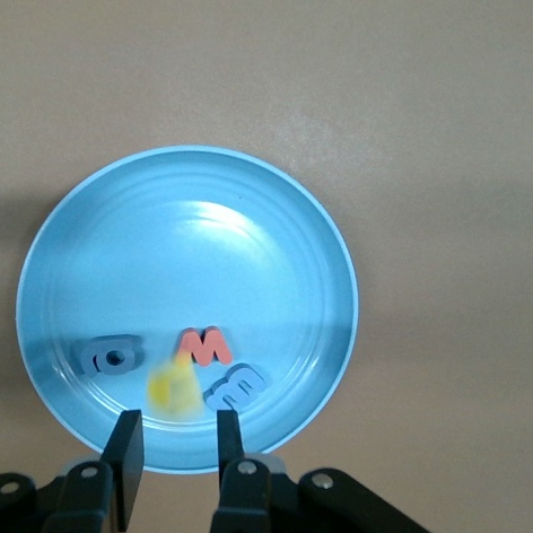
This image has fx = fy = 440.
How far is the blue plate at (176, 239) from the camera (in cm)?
25.3
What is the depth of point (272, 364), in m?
0.282
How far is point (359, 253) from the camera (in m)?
0.281
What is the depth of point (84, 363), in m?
0.267
